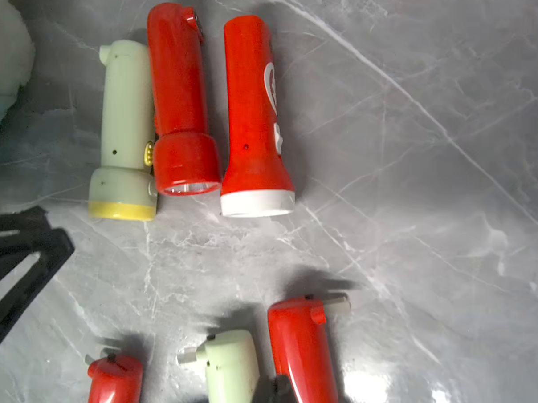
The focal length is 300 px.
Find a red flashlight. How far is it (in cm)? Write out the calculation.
Location: (256, 185)
Opposite edges: (257, 17), (257, 216)
Apparent span = 216 − 17 = 199 px
Actual span ≈ 11.8 cm
Distance = focal length × actual span / apparent span = 300 × 11.8 / 199 = 17.8 cm
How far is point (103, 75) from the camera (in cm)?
25.7
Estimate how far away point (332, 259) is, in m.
0.207
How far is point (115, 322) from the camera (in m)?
0.260
